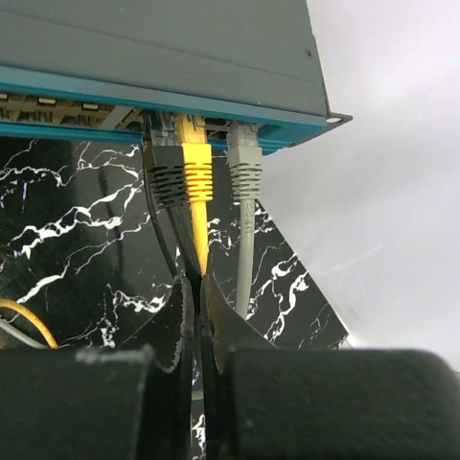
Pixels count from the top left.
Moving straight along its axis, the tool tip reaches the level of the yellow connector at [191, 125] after 5 cm.
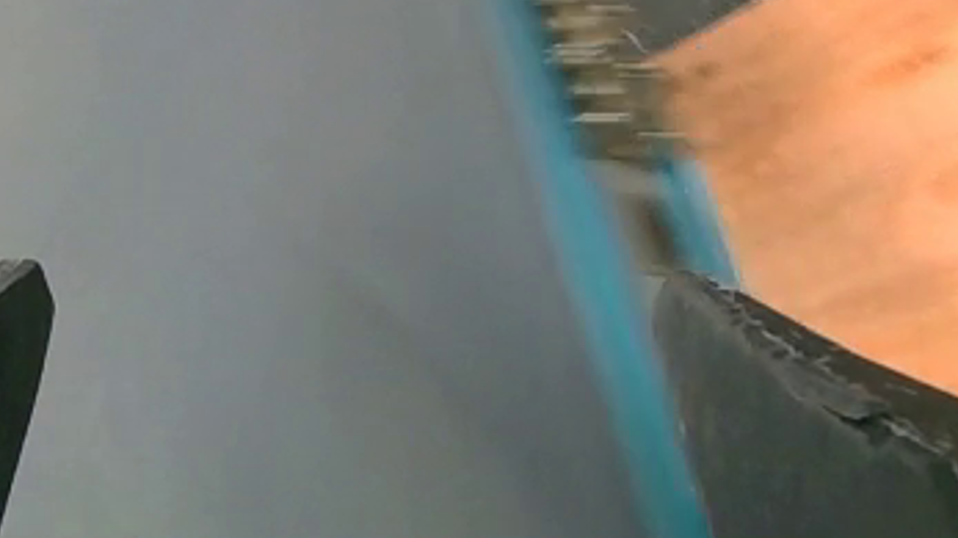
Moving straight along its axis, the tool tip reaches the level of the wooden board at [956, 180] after 18 cm.
